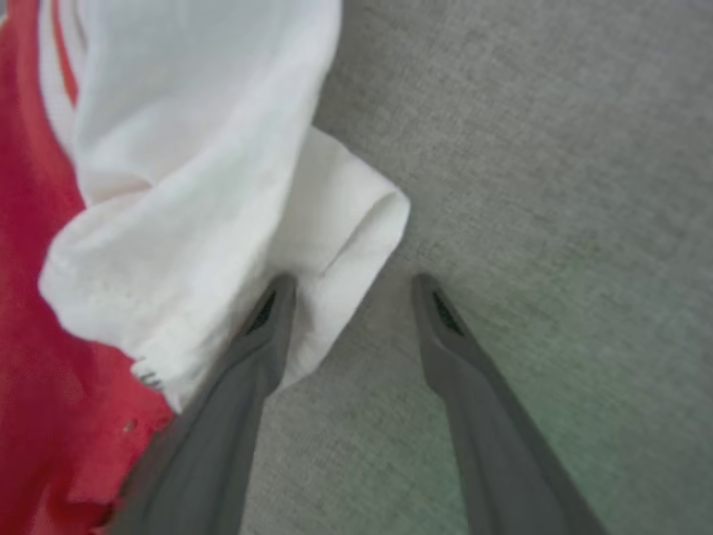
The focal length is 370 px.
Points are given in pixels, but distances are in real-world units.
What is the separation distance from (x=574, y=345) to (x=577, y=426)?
0.021 meters

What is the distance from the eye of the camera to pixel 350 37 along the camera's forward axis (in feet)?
0.303

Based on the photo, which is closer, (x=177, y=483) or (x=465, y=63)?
(x=177, y=483)

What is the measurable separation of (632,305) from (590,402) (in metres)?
0.026

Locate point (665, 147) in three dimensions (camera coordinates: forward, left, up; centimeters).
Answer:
(8.4, -7.3, 2.8)

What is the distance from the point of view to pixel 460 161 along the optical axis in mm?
90

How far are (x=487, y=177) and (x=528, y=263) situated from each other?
0.023m

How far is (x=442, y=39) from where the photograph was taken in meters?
0.090

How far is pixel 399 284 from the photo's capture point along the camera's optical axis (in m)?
0.093

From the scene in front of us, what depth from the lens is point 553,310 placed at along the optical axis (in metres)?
0.089

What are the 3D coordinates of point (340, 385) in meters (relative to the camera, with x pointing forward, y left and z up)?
(0.097, 0.004, -0.031)

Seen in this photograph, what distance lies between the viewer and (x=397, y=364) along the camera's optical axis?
0.095m

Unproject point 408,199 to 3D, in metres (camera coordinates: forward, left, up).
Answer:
(0.092, -0.013, 0.017)

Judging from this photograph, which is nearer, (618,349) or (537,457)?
(537,457)

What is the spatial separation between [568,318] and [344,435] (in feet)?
0.212

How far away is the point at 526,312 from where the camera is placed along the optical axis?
8.9cm

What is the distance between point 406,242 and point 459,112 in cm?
3.5

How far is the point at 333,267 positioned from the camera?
9.4 centimetres

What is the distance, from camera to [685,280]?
0.277 feet
